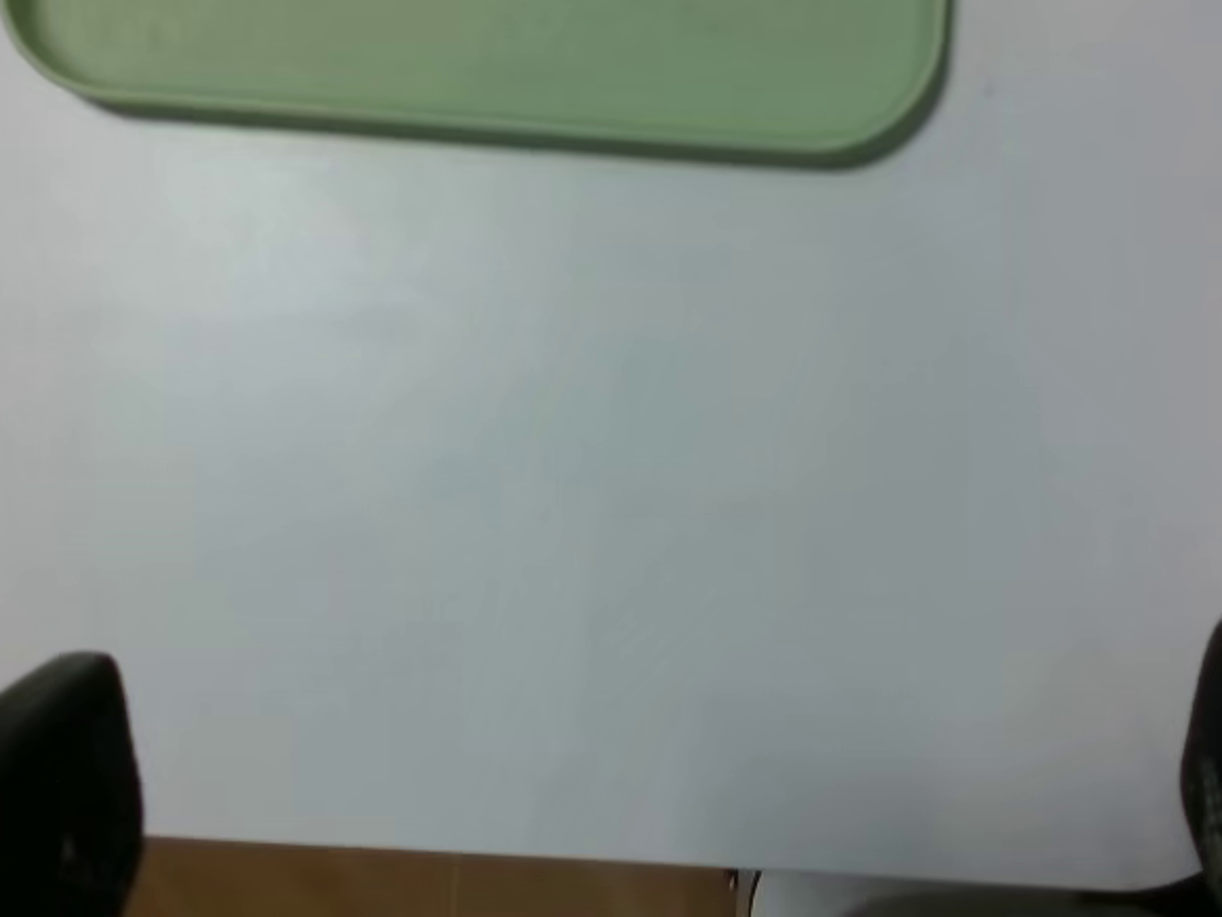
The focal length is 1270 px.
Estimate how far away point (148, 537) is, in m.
0.38
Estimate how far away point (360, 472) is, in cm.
37.4
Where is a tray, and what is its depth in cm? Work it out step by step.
Position in the image: (495, 53)
Opposite edges: (15, 36), (947, 36)
Size in the image = 947 - 15 = 932 px
True size ≈ 27.1 cm
Distance from the camera = focal length × true size / size in the image = 1270 × 27.1 / 932 = 36.9 cm
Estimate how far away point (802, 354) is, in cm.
37.0
